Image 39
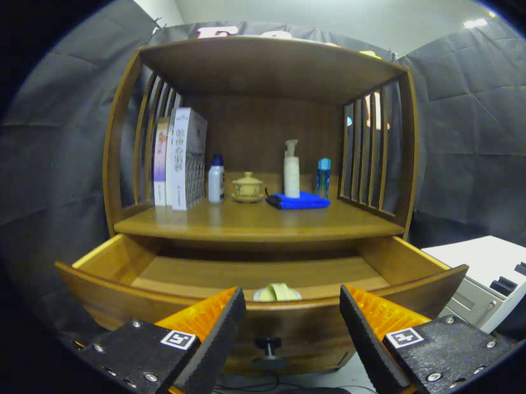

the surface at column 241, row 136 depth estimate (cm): 61.9
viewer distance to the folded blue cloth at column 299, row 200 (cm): 48.9
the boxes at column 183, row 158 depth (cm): 41.1
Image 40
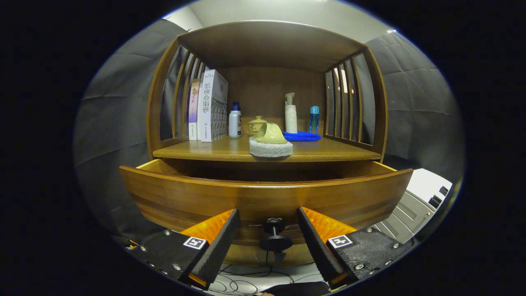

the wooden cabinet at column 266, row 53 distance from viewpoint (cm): 35.8
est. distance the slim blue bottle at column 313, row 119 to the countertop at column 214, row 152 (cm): 38.7
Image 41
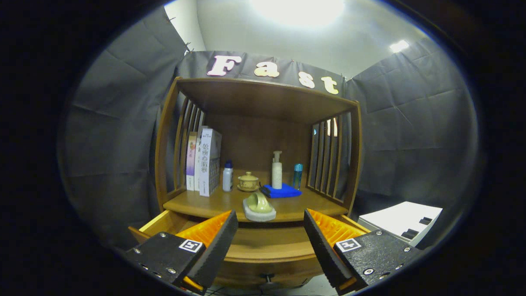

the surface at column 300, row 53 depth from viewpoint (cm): 122.1
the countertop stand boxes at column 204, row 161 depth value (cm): 42.3
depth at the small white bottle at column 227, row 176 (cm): 50.2
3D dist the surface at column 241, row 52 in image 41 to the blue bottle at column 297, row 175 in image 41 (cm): 136.2
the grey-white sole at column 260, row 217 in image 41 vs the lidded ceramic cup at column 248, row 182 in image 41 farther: lidded ceramic cup
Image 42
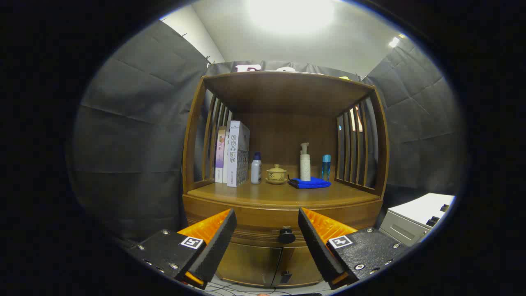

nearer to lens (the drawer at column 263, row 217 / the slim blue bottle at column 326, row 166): drawer
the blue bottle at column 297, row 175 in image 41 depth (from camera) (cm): 58.4
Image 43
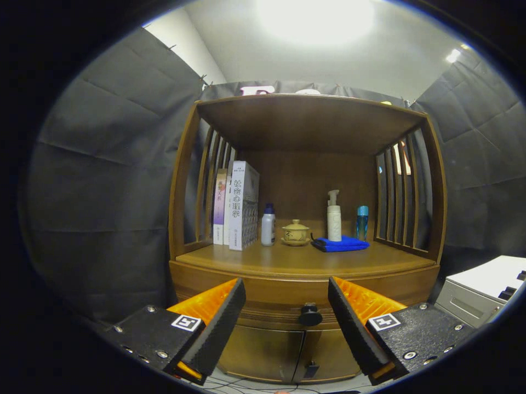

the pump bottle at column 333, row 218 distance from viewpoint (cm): 51.0
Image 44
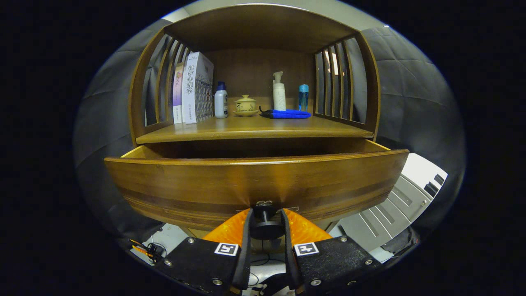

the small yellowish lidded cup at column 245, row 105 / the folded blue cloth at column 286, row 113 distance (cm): 13.1
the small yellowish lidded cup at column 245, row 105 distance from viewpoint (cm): 39.6
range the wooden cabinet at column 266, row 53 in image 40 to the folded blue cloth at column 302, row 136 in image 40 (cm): 37.9
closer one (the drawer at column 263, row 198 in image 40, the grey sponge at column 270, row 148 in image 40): drawer
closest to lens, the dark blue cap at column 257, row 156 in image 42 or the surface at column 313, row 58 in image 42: dark blue cap at column 257, row 156 in image 42
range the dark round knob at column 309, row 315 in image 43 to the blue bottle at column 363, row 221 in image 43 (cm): 38.3
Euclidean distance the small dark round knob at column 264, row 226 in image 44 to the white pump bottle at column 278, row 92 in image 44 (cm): 45.5
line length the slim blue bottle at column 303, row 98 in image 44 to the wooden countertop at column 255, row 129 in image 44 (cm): 32.1
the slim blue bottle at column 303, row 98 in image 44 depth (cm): 43.9
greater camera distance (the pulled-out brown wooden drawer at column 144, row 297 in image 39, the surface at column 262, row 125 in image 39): surface at column 262, row 125 in image 39
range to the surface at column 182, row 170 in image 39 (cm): 41.5
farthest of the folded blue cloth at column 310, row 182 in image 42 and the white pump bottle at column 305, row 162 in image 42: white pump bottle
